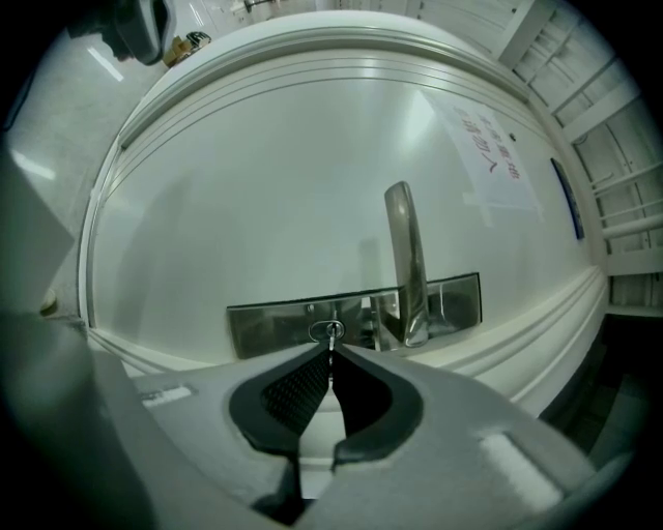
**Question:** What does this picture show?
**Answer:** It shows a wide-angle view of a gripper holding a small metal object at the lock of a pale door with a metal handle.

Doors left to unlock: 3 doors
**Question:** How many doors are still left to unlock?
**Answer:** There are 3 doors left to unlock.

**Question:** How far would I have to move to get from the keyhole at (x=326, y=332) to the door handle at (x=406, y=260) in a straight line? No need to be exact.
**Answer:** about 0.11 metres

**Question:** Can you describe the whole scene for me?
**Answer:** A gripper with dark jaw pads is holding a small metal item up against the lock plate of a pale door. The door has a shiny metal lever handle, and a paper sheet with red writing is stuck to it. A light, glossy floor shows on one side, and white beams or framing on the other.

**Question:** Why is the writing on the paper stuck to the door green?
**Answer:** The writing on that paper is actually red, not green.

